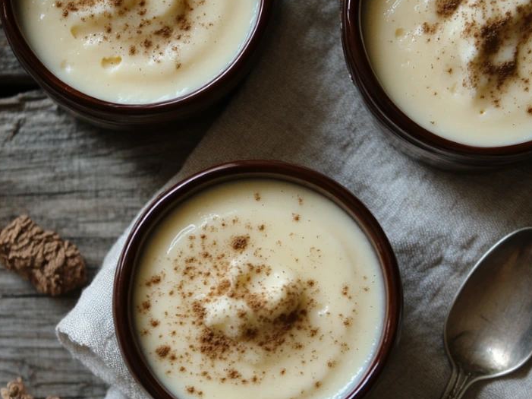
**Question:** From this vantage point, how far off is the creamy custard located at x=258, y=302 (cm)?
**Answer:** 35.5 centimetres

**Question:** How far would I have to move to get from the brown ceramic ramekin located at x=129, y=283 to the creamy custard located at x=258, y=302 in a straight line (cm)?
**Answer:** 4.2 centimetres

